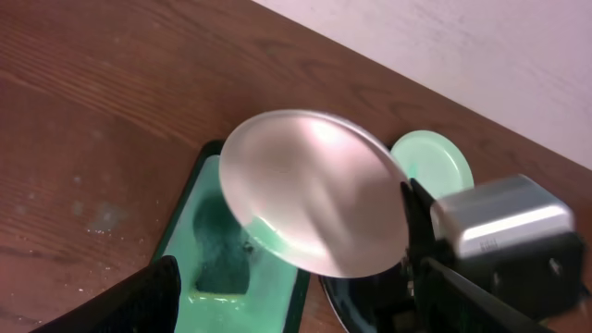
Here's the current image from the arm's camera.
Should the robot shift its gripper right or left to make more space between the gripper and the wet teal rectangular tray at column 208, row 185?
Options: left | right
right
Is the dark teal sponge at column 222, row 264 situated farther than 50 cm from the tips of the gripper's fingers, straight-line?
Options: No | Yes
No
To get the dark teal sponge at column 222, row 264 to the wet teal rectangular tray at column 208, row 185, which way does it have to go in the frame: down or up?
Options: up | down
up
